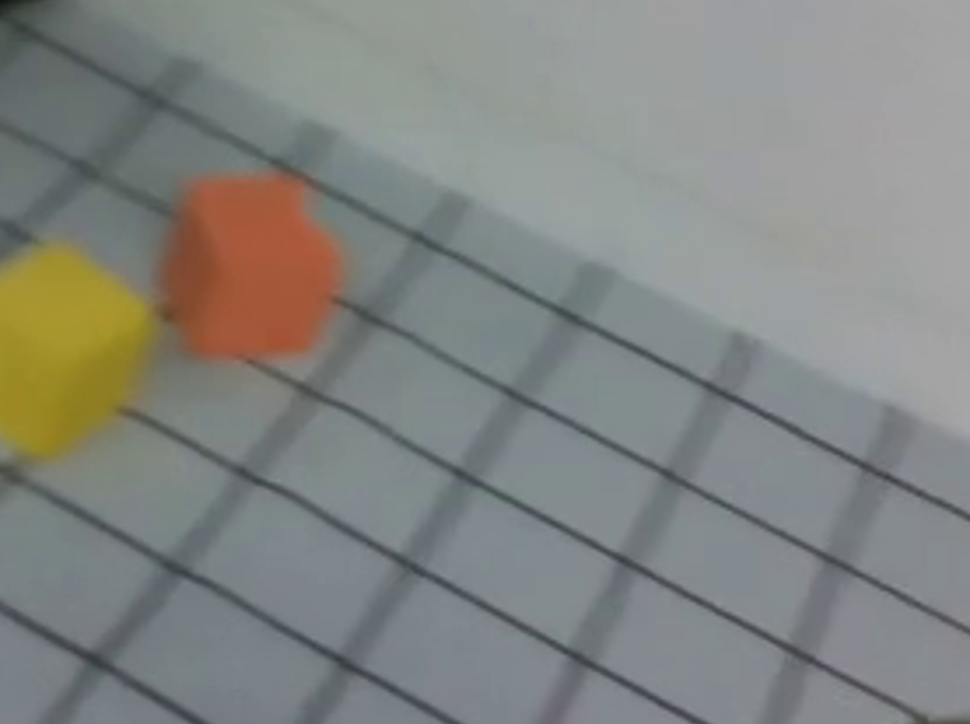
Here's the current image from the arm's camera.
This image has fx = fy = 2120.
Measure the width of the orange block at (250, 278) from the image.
4.8 centimeters
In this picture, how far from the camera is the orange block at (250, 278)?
55.2 centimeters
